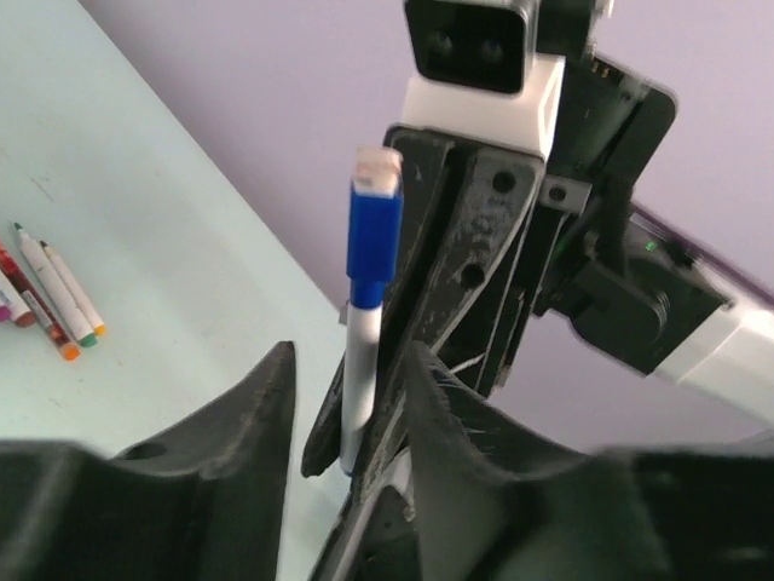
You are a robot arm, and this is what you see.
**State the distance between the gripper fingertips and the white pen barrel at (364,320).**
About 17 millimetres

